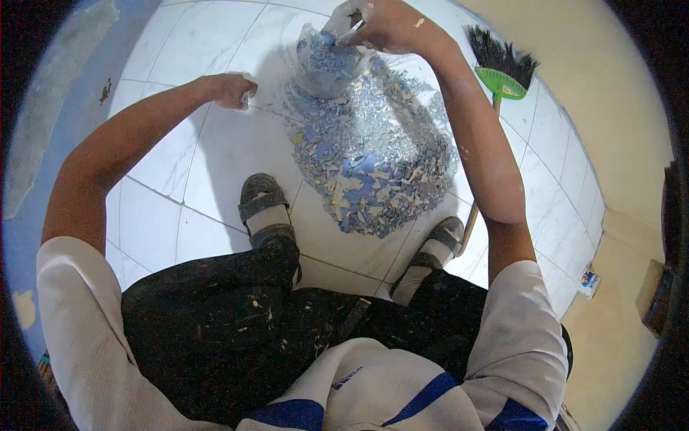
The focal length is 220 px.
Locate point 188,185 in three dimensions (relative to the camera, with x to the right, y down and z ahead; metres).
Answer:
(-0.392, -0.082, 0.464)

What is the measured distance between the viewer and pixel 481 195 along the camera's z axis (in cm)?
24.5

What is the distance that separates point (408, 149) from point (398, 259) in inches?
11.13

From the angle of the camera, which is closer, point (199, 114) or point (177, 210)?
point (199, 114)

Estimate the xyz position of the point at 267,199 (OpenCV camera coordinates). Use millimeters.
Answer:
(-165, -40, 470)

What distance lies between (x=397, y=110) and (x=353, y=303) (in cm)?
43.9

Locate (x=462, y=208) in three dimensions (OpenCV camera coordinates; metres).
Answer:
(0.333, -0.024, 0.549)

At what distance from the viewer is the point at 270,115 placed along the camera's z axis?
0.444 m

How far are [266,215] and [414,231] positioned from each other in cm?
36.7

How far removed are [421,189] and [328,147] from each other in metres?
0.239

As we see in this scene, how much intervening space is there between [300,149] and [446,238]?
0.429 metres

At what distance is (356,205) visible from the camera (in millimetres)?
506

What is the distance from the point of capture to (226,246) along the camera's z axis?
20.09 inches

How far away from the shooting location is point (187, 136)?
1.405ft

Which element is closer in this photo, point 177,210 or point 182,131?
point 182,131

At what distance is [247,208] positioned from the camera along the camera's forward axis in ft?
1.556

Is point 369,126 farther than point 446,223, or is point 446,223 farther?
point 446,223

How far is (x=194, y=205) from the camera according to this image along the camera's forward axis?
0.477m

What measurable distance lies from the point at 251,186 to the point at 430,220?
17.47 inches

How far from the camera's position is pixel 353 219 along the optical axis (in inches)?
20.49

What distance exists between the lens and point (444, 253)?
540 mm
